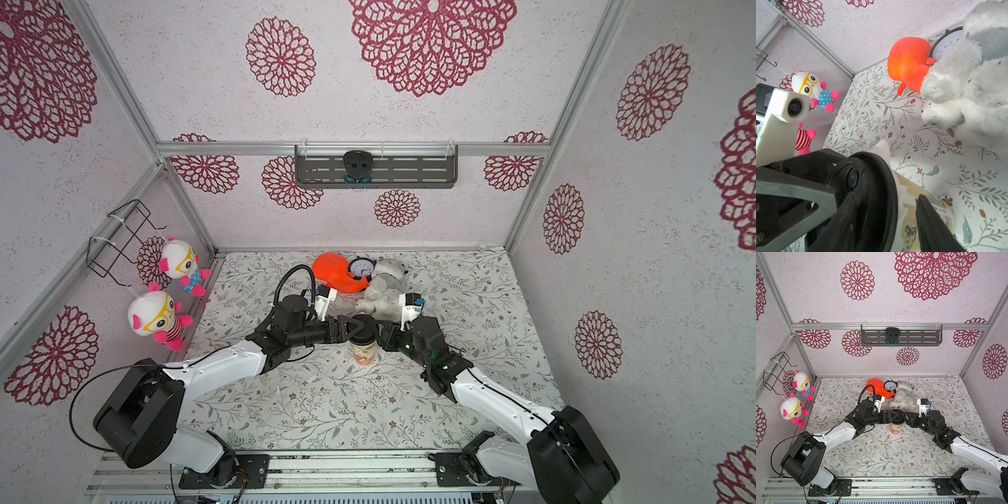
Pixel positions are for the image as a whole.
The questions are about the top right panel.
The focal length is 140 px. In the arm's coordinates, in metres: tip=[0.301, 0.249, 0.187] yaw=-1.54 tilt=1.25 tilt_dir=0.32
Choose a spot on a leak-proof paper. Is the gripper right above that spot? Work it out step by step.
Leak-proof paper: pixel (904, 203)
Where the gripper would land: (890, 204)
Gap right in the image: about 0.002 m
Gap up in the image: about 0.003 m
Image right, in the arm's axes = (cos(yaw), sin(yaw)) = (cos(-1.54), sin(-1.54)) = (0.031, -1.000)
Image up, in the arm's axes = (-sin(yaw), cos(yaw)) = (1.000, 0.031)
Move = gap right * image right + gap up * image up = 0.002 * (0.031, -1.000) + 0.003 * (1.000, 0.031) = (0.003, -0.002) m
New position = tip + move = (0.301, 0.249) + (0.003, -0.002) = (0.304, 0.247) m
Length of the move = sqrt(0.003^2 + (-0.002)^2) = 0.004 m
Lined up (within 0.02 m)? 0.004 < 0.02, so yes
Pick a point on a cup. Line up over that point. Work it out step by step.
Cup: pixel (944, 209)
Where the gripper would land: (890, 204)
Gap right in the image: about -0.015 m (as if seen from straight overhead; perspective puts the point's pixel right of the landing spot)
Gap up in the image: about 0.016 m (as if seen from straight overhead; perspective puts the point's pixel below the landing spot)
Image right, in the arm's axes = (cos(yaw), sin(yaw)) = (cos(-1.54), sin(-1.54)) = (0.031, -1.000)
Image up, in the arm's axes = (-sin(yaw), cos(yaw)) = (1.000, 0.031)
Move = gap right * image right + gap up * image up = -0.015 * (0.031, -1.000) + 0.016 * (1.000, 0.031) = (0.016, 0.015) m
New position = tip + move = (0.301, 0.249) + (0.016, 0.015) = (0.317, 0.264) m
Length of the move = sqrt(0.016^2 + 0.015^2) = 0.022 m
Lined up already (within 0.02 m)? 0.022 >= 0.02, so no
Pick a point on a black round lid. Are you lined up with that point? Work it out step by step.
Black round lid: pixel (878, 191)
Where the gripper would land: (890, 204)
Gap right in the image: about -0.007 m
Gap up in the image: about 0.007 m
Image right, in the arm's axes = (cos(yaw), sin(yaw)) = (cos(-1.54), sin(-1.54)) = (0.031, -1.000)
Image up, in the arm's axes = (-sin(yaw), cos(yaw)) = (1.000, 0.031)
Move = gap right * image right + gap up * image up = -0.007 * (0.031, -1.000) + 0.007 * (1.000, 0.031) = (0.007, 0.007) m
New position = tip + move = (0.301, 0.249) + (0.007, 0.007) = (0.308, 0.256) m
Length of the move = sqrt(0.007^2 + 0.007^2) = 0.010 m
Lined up (within 0.02 m)? 0.010 < 0.02, so yes
